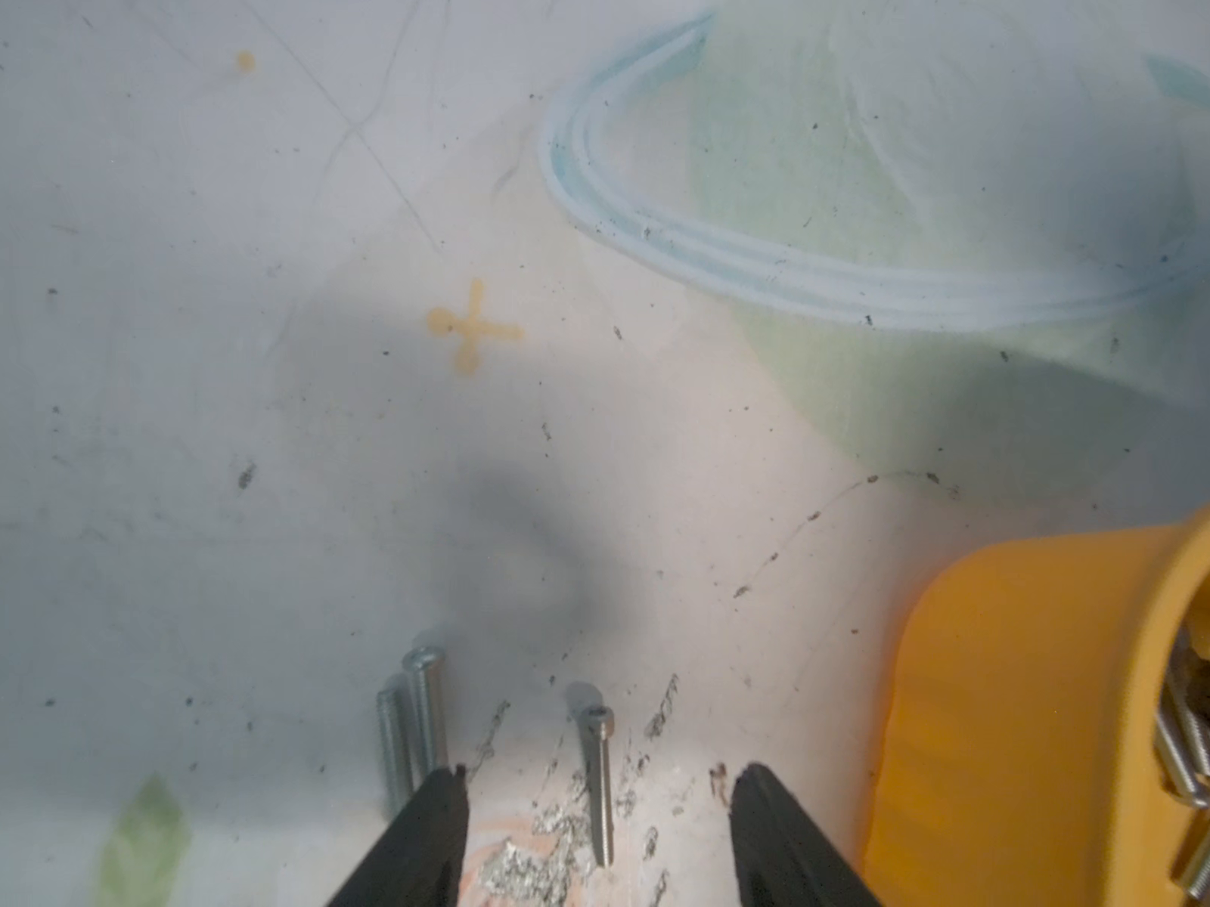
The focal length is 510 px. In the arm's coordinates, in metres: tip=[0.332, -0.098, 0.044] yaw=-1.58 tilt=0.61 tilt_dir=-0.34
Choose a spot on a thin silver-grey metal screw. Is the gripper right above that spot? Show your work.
Thin silver-grey metal screw: at (425, 659)
Spot straight below the gripper: (568, 712)
Error right in the picture ≈ -0.035 m
Error up in the picture ≈ 0.014 m
Picture right, in the arm's axes = (cos(yaw), sin(yaw)) = (cos(-1.58), sin(-1.58)) = (-0.009, -1.000)
Picture up, in the arm's axes = (-sin(yaw), cos(yaw)) = (1.000, -0.009)
Move = error right * picture right + error up * picture up = -0.035 * (-0.009, -1.000) + 0.014 * (1.000, -0.009) = (0.014, 0.035) m
Goal = tip + move = (0.332, -0.098) + (0.014, 0.035) = (0.346, -0.063) m
Distance to move = sqrt(0.014^2 + 0.035^2) = 0.038 m
Lined up (within 0.02 m)? 0.038 >= 0.02, so no
